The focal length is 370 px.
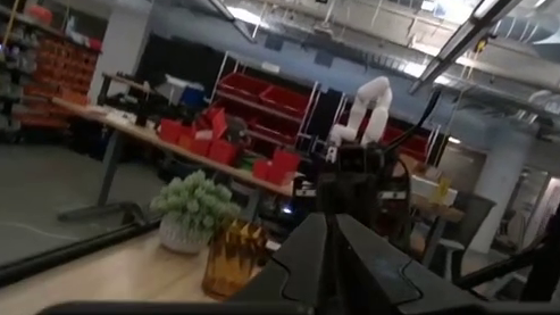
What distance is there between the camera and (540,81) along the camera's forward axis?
343.0 centimetres

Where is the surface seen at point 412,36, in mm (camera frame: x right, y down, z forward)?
(1415, -1280, 3873)

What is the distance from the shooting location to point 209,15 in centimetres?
499.7

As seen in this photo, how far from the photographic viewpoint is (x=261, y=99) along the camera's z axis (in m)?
4.10

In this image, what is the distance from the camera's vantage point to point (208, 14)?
4999 mm

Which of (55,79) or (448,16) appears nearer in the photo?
(448,16)

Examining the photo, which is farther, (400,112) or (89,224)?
(400,112)

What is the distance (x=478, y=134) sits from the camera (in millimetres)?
4185

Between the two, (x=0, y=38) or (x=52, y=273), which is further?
(x=0, y=38)

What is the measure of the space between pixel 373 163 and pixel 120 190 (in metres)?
3.36

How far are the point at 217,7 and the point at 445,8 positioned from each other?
9.286 feet

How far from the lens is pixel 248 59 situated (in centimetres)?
484.4

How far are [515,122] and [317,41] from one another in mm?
2534

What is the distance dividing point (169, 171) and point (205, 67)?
6.160 ft

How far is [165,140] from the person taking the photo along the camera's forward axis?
8.105 ft

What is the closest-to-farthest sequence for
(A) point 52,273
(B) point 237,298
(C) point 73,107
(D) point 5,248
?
(B) point 237,298, (A) point 52,273, (D) point 5,248, (C) point 73,107

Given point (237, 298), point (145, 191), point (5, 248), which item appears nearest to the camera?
point (237, 298)

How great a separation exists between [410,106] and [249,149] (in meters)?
2.59

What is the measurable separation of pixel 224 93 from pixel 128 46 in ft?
5.74

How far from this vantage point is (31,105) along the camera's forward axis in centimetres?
399.8

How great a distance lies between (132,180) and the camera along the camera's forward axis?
3.98m

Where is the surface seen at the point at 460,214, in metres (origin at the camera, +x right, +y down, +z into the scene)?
(1.104, 0.347, 2.172)

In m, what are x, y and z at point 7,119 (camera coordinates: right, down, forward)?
(-2.729, -0.372, 3.825)
